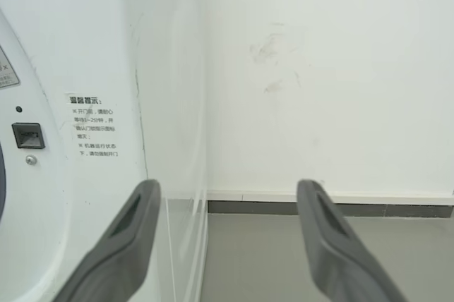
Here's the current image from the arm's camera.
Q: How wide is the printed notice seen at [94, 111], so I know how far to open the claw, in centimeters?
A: My estimate is 3.2 cm.
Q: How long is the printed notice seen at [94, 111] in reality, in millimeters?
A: Roughly 47 mm at its longest.
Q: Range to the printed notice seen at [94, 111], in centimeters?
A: Close to 25.2 cm.
